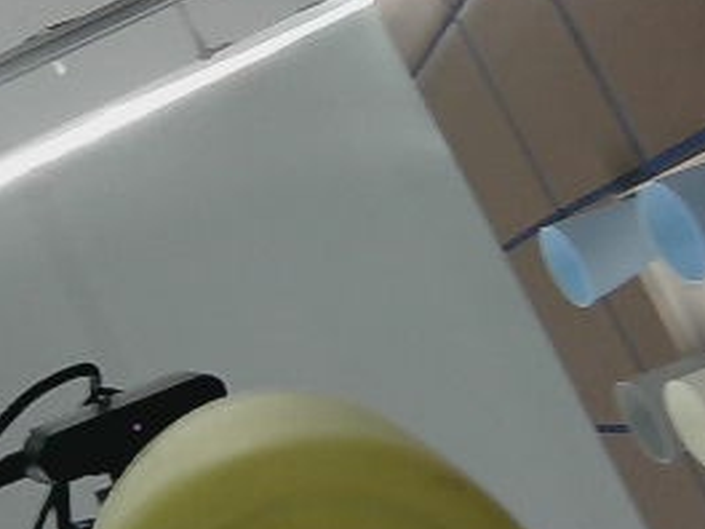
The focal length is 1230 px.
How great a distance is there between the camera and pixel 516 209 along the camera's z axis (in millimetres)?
1165

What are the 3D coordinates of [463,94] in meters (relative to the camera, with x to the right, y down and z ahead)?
(0.102, -0.158, 1.158)

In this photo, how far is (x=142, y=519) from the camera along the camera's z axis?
14.0cm

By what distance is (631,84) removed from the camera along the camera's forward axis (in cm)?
88.8

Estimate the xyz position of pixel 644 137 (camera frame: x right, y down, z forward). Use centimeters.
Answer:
(20.7, -9.1, 90.3)

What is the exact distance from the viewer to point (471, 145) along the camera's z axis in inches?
46.99

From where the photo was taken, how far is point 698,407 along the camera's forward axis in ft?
2.879

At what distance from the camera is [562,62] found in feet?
3.155

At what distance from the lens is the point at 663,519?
118.6cm

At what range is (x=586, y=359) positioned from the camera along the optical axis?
1.185 m

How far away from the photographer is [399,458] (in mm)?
142
